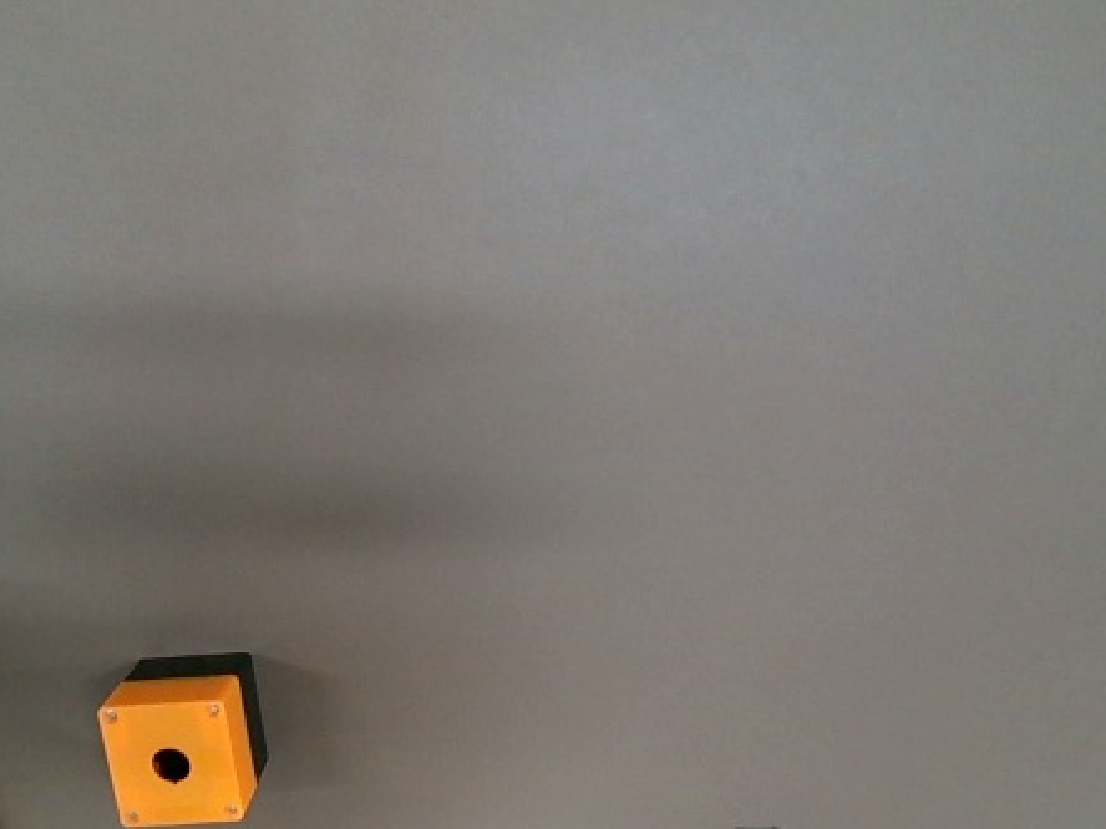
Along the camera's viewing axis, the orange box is 54 centimeters out.
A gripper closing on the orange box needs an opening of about 9 centimeters.
